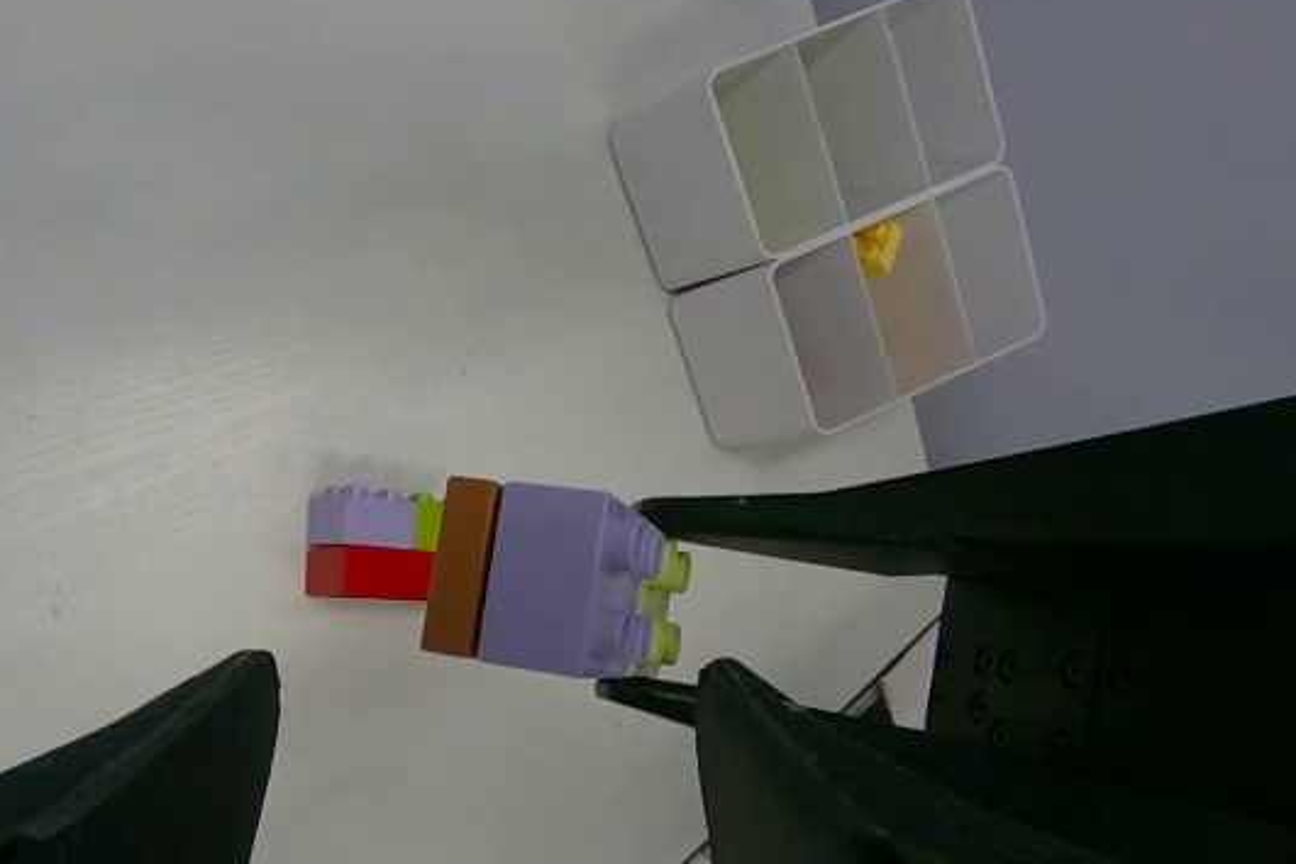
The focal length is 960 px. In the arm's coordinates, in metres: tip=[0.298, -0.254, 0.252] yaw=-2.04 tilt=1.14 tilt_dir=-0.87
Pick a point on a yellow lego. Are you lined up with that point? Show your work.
Yellow lego: pixel (879, 240)
Where the gripper would land if it went straight down: (58, 670)
Gap right in the image: about 0.357 m
Gap up in the image: about 0.224 m
Image right, in the arm's axes = (cos(yaw), sin(yaw)) = (cos(-2.04), sin(-2.04)) = (-0.452, -0.892)
Image up, in the arm's axes = (-sin(yaw), cos(yaw)) = (0.892, -0.452)
Move = gap right * image right + gap up * image up = 0.357 * (-0.452, -0.892) + 0.224 * (0.892, -0.452) = (0.038, -0.420) m
New position = tip + move = (0.298, -0.254) + (0.038, -0.420) = (0.336, -0.674) m
Length of the move = sqrt(0.038^2 + (-0.420)^2) = 0.422 m
Lined up (within 0.02 m)? 0.422 >= 0.02, so no
